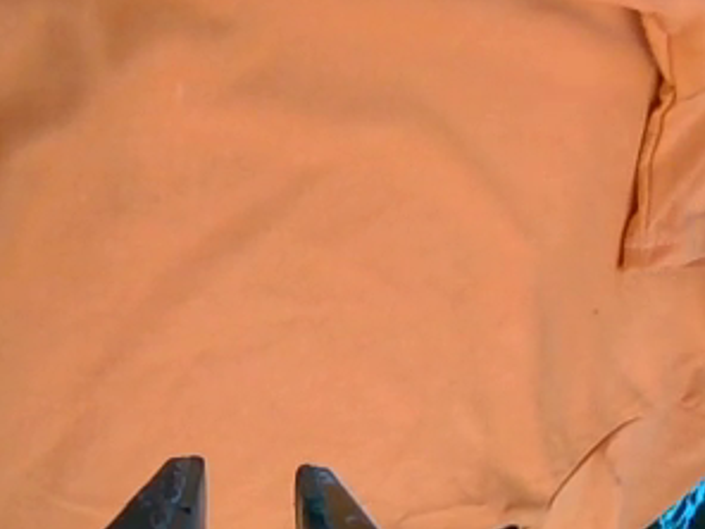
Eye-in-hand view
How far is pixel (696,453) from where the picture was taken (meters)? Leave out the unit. 0.527
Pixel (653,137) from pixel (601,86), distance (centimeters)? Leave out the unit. 4.8
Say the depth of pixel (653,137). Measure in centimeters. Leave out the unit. 38.7
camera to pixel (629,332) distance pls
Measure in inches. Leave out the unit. 17.5
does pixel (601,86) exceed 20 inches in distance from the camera no
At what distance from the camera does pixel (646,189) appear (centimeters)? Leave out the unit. 39.7
